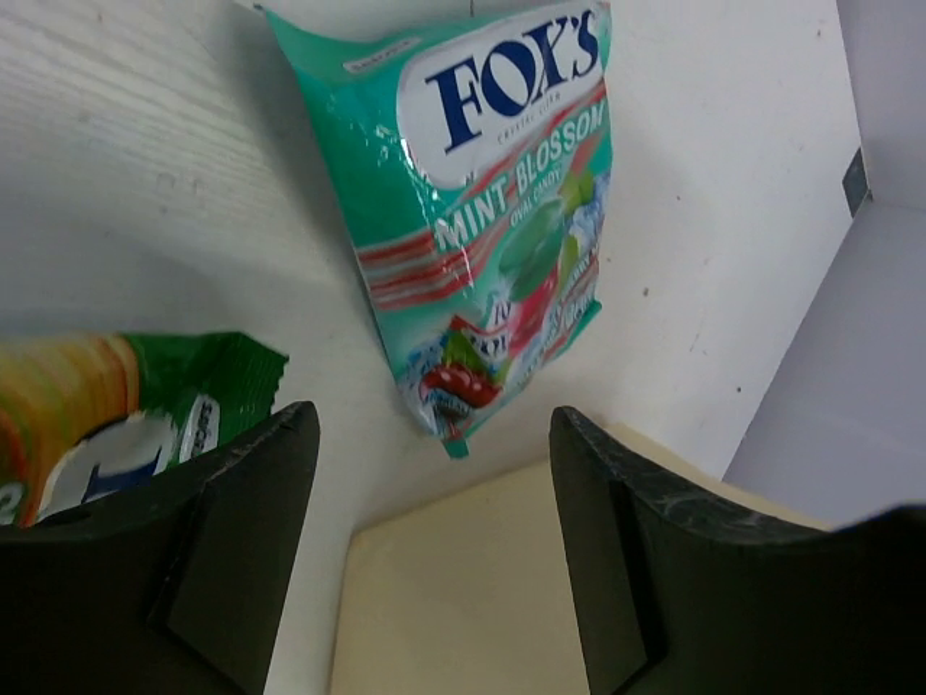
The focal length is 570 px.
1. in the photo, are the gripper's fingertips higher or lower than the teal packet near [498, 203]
Lower.
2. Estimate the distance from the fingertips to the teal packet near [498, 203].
6.8cm.
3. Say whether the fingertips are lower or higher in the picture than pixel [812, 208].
Lower.
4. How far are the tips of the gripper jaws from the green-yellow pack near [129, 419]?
7.1cm.
